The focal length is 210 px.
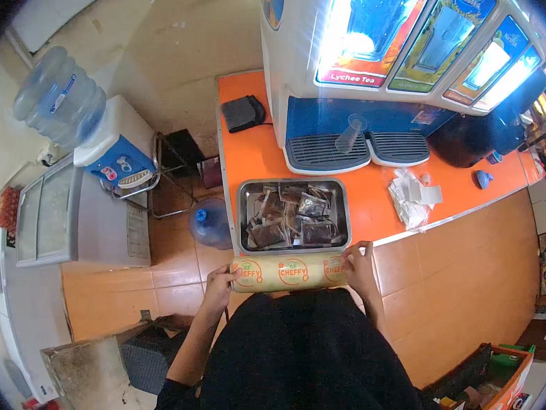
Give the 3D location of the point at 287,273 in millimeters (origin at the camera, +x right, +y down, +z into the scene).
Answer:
(35, 161, 486)

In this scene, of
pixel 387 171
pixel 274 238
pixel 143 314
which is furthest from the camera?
pixel 143 314

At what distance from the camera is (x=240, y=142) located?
0.680 metres

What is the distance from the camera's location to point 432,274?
1.259m

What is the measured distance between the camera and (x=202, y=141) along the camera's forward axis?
3.981ft

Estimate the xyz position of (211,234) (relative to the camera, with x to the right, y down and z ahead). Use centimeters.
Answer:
(-31.9, 15.0, 107.6)

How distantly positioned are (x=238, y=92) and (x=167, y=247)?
3.732 ft

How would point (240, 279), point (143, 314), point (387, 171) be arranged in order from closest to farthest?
point (240, 279)
point (387, 171)
point (143, 314)

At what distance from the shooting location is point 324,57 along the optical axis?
225 mm

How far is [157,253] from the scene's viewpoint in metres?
1.337

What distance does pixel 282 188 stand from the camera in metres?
0.611

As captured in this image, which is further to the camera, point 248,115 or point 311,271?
point 248,115

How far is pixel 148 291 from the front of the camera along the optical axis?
1.298m

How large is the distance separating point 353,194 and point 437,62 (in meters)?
0.473

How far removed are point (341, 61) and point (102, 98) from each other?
80.0 cm

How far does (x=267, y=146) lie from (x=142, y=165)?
1.981 ft

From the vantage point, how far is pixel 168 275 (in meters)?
1.338

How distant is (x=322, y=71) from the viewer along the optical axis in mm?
252

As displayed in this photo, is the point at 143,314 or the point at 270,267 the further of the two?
the point at 143,314

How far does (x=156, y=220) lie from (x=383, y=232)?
1382 mm

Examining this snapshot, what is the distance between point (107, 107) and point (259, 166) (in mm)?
650

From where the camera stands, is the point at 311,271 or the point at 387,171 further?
the point at 387,171

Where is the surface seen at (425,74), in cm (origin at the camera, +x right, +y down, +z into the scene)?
(25.3, -22.2, 23.8)
